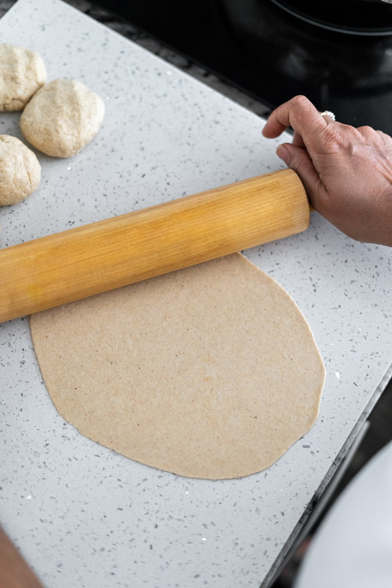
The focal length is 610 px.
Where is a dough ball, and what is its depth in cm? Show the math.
Position in the image: (62, 117)
Opposite edges: (27, 139), (98, 96)
Size in pixels = sqrt((98 - 27)^2 + (139 - 96)^2) = 83 px
Physical size ≈ 6.7 cm
Depth = focal length * physical size / size in pixels = 610 * 6.7 / 83 = 49.2 cm
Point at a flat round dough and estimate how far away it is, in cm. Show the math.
Position in the image: (185, 368)
Opposite edges: (37, 357), (324, 380)
Size in pixels = sqrt((324 - 37)^2 + (380 - 357)^2) = 288 px
Physical size ≈ 21.2 cm
Depth = focal length * physical size / size in pixels = 610 * 21.2 / 288 = 44.9 cm
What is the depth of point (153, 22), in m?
0.59
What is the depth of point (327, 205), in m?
0.47
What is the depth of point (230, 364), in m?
0.45
